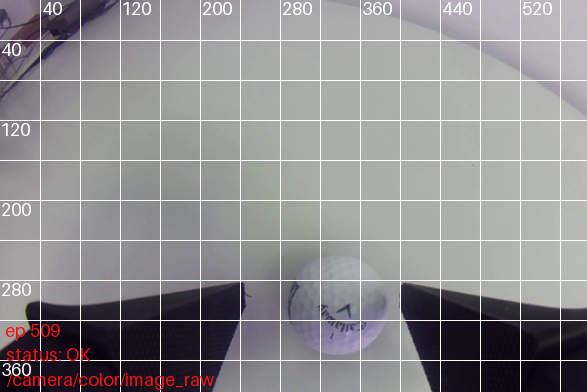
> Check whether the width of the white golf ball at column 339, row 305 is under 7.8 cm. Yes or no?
Yes.
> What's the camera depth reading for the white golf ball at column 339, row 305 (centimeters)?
~9.8 cm.
